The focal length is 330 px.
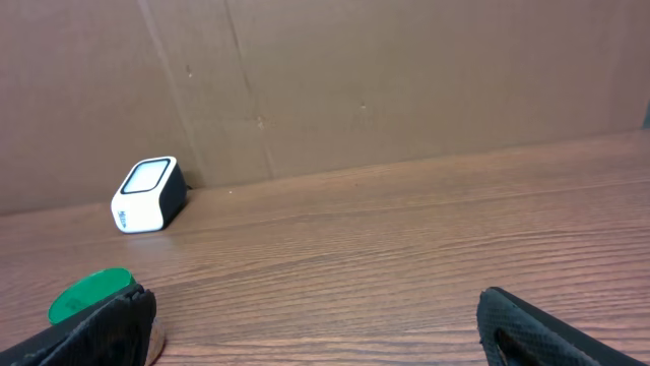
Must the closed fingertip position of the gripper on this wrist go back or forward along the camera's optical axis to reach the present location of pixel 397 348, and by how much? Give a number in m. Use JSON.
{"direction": "forward", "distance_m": 0.184}

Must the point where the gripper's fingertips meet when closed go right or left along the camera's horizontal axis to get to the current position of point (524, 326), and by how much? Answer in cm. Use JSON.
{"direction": "right", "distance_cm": 4.6}

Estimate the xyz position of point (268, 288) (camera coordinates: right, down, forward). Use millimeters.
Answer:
(-61, 121, 376)

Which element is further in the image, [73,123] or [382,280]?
[73,123]

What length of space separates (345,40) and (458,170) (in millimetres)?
284

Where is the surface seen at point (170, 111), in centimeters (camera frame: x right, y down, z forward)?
(-28.7, -13.3, 61.9)

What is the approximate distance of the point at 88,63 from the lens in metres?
0.590

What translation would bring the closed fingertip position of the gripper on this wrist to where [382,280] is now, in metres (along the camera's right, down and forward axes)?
(0.065, 0.071, 0.259)

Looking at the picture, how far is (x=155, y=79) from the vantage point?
1.945 ft

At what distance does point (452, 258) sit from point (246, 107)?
43.2 cm

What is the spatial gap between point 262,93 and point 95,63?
1.005ft

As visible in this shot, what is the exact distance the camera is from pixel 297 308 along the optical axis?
1.118 ft

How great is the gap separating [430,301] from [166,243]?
1.299 feet

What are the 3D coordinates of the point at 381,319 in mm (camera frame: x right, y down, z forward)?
(56, 129, 308)

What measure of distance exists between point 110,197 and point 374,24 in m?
0.652

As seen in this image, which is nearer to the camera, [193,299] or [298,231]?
[193,299]

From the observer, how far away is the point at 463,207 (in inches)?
17.61

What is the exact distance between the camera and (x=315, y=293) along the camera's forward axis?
355 millimetres

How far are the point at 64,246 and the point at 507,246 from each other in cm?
68.0

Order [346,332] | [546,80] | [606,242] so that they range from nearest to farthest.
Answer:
[346,332]
[606,242]
[546,80]

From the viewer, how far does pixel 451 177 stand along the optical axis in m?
0.531

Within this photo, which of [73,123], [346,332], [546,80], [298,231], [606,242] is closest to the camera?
[346,332]

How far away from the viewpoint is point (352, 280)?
1.189ft

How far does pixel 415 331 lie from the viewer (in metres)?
0.289

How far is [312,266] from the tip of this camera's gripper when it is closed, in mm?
308

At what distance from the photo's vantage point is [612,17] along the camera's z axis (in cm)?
49.6

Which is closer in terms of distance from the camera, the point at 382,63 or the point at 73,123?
the point at 382,63
